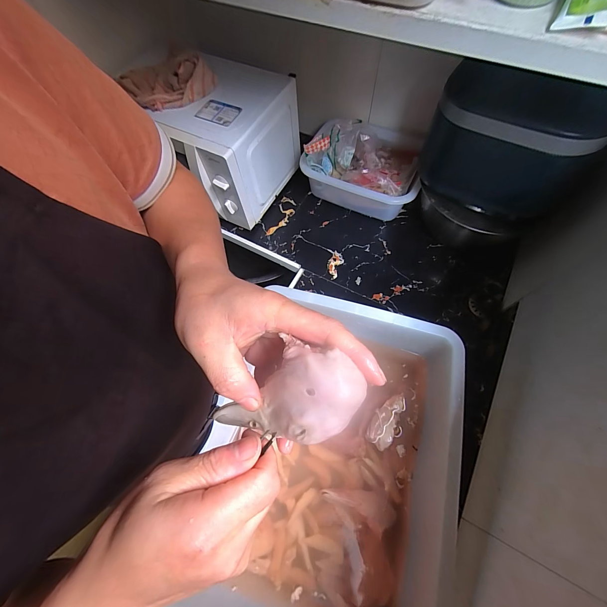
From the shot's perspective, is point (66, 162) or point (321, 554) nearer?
point (66, 162)

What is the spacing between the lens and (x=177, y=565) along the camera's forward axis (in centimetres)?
14.1

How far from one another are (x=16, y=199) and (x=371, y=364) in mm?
224

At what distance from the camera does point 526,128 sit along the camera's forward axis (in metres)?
0.388

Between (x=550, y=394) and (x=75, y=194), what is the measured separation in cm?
55.4

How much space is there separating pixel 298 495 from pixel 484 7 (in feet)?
2.244

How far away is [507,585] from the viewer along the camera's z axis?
11.90 inches

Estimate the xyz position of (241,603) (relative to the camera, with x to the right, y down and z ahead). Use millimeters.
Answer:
(-87, 422, 393)

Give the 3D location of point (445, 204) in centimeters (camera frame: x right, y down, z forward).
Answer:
(28.6, -19.9, 56.3)

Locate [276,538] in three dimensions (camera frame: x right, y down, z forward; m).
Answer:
(-0.046, 0.396, 0.472)

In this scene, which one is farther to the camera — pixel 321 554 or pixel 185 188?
pixel 321 554

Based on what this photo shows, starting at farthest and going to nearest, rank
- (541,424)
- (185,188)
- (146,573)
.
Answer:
(541,424)
(185,188)
(146,573)

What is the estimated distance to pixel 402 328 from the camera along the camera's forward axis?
49.3cm

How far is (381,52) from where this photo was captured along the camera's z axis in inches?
21.95

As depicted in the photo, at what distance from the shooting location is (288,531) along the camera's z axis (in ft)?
1.537

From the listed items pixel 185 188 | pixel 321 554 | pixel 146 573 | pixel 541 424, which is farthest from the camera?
pixel 321 554

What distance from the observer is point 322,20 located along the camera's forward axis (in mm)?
325

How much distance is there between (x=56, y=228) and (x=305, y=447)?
49.6 cm

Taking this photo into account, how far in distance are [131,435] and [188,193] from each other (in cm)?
24.8

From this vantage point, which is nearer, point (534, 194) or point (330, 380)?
point (330, 380)

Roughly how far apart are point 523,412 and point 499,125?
0.414 m

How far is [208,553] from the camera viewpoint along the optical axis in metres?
0.140

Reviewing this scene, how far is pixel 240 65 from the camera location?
0.607 m
